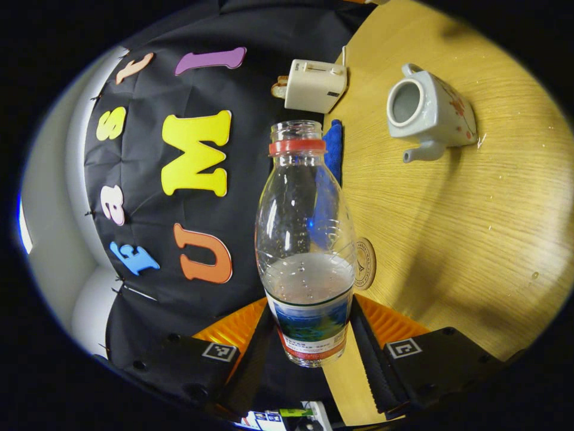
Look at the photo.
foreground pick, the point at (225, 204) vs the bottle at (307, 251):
the bottle at (307, 251)
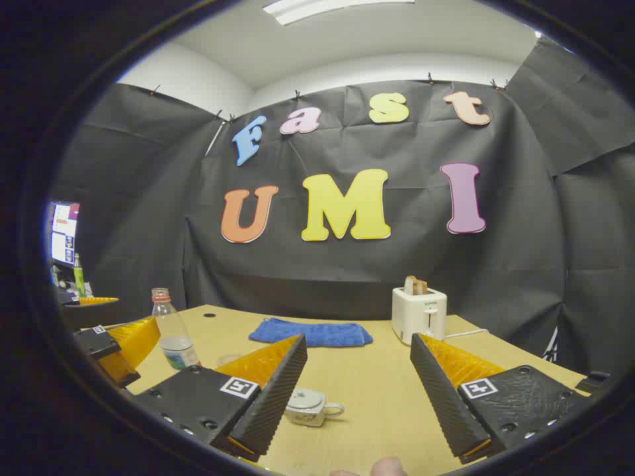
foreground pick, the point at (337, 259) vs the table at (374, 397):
the table at (374, 397)
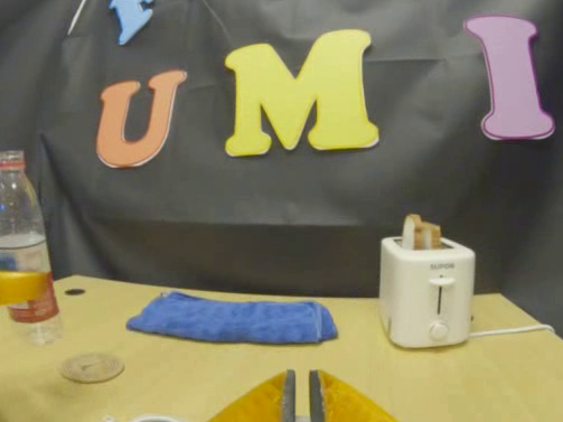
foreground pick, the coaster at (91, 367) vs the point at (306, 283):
the coaster at (91, 367)
